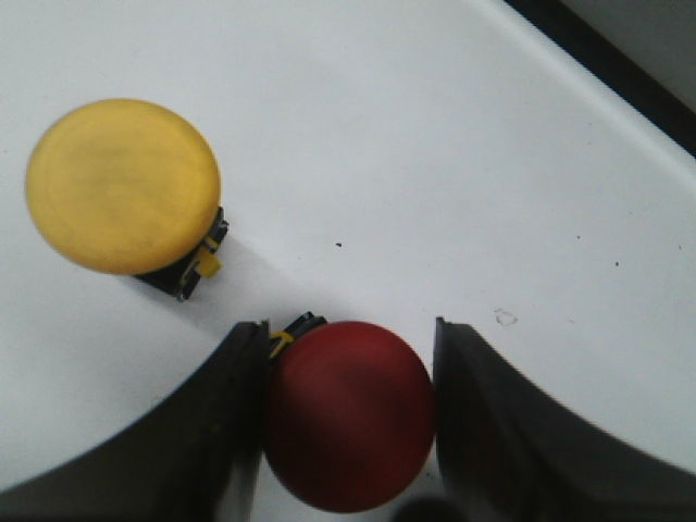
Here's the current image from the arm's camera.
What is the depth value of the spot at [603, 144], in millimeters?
237

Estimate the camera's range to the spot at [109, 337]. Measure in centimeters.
17.5

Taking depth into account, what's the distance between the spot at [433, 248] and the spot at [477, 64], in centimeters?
8.5

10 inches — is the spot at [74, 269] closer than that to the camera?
yes

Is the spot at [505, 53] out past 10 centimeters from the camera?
yes

